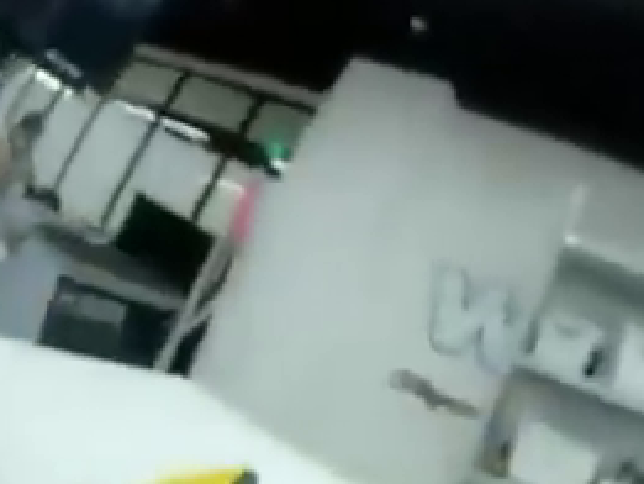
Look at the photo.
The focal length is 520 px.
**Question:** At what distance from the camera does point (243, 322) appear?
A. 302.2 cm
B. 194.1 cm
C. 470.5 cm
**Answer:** A.

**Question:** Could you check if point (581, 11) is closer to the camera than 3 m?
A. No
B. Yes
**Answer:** B.

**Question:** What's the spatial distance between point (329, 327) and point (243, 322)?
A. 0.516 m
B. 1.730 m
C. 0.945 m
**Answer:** A.

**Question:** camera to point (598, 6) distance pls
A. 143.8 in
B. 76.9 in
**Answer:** B.

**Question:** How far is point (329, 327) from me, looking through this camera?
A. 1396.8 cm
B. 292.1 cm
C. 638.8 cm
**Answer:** B.

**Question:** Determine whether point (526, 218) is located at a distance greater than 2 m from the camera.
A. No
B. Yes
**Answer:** B.

